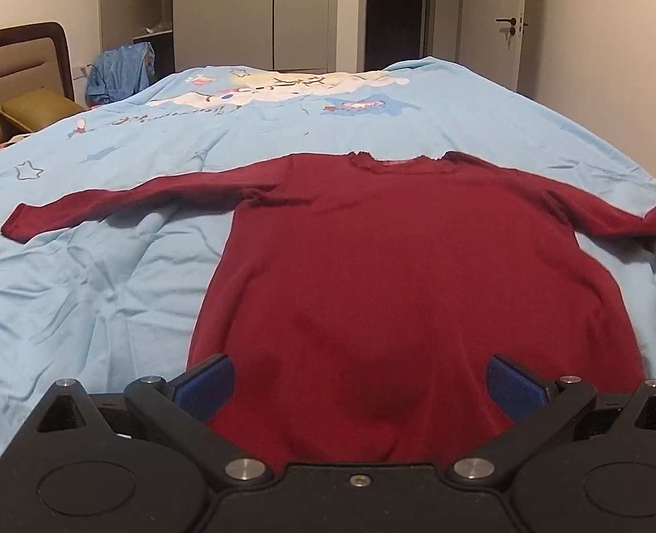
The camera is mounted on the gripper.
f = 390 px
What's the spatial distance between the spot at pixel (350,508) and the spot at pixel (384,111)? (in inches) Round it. approx. 37 in
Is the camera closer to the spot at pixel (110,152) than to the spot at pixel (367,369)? no
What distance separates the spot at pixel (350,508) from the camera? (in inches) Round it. approx. 2 in
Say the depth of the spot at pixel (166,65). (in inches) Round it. approx. 108 in
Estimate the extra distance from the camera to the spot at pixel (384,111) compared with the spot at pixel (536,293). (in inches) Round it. approx. 23 in
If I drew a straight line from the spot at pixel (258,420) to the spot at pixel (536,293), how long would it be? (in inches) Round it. approx. 10 in
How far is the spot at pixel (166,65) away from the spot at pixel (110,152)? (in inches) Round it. approx. 103 in
